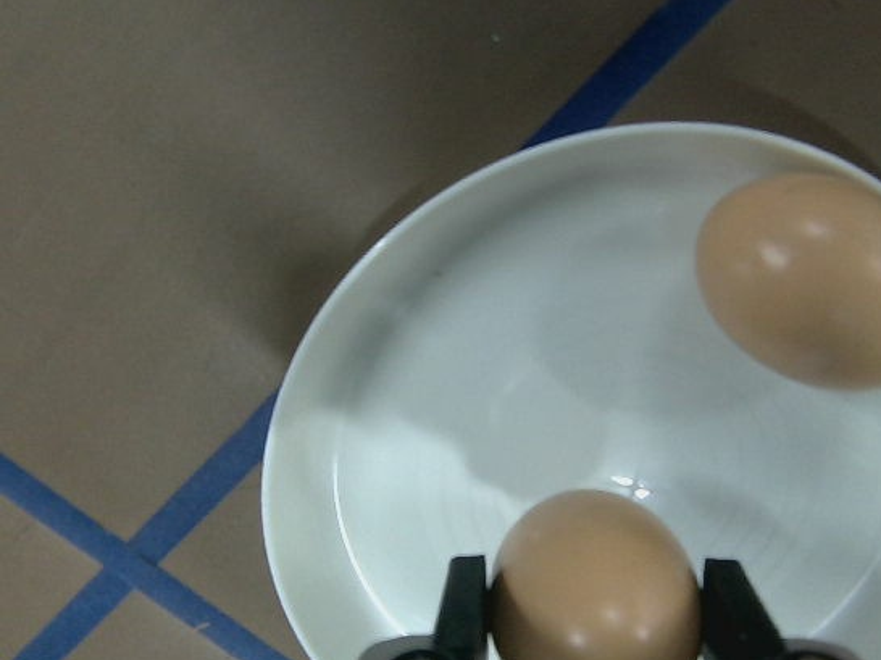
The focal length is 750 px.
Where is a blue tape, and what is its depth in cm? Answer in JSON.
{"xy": [668, 29], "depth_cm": 16.1}
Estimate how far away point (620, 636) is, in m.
0.128
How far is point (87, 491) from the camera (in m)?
0.189
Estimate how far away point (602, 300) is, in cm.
17.6
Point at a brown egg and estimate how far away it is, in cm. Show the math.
Location: (818, 275)
Edges: (773, 366), (877, 193)
Size in the image = √((877 - 773)² + (366 - 193)²) = 202 px
Actual size ≈ 4.0 cm
Depth = focal length · actual size / size in the image = 750 · 4.0 / 202 = 14.9 cm
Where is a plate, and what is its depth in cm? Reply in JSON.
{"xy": [521, 350], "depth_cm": 17.9}
